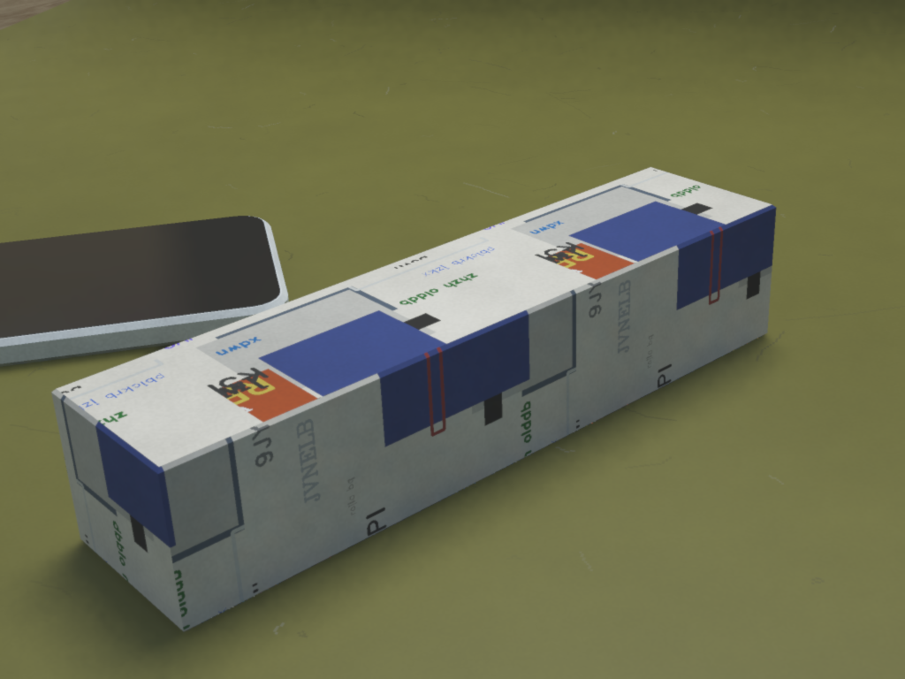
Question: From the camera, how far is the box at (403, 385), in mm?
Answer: I'd say 278mm.

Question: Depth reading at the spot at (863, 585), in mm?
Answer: The spot at (863, 585) sits about 266mm away.

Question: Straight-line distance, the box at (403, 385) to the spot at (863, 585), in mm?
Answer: The distance is about 99mm.

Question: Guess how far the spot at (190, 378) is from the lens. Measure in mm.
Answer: Depth: 274mm.

